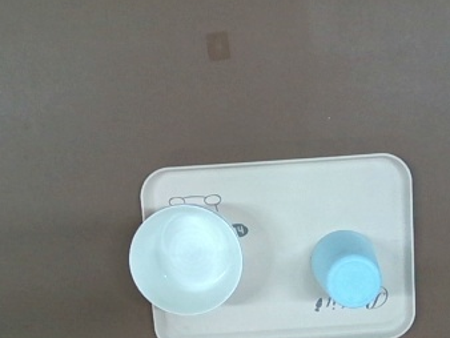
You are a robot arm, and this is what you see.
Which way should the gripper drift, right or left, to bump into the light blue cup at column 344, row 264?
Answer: Right
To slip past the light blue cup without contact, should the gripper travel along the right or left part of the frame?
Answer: Left
